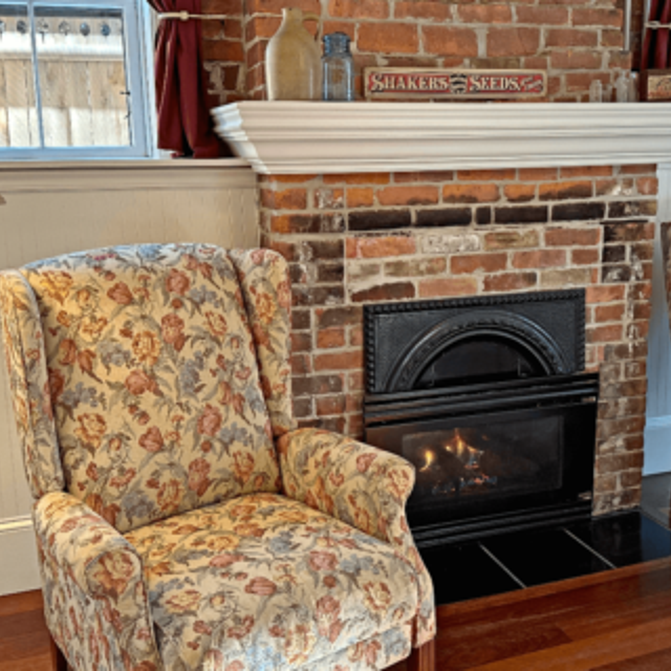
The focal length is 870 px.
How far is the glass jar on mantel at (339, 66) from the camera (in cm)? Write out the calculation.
Edges: (337, 31), (338, 100)
True size ≈ 19.7 cm
Apparent size = √((338 − 337)² + (100 − 31)²) = 69 px
Distance = focal length × true size ÷ apparent size = 870 × 19.7 ÷ 69 = 248.4 cm
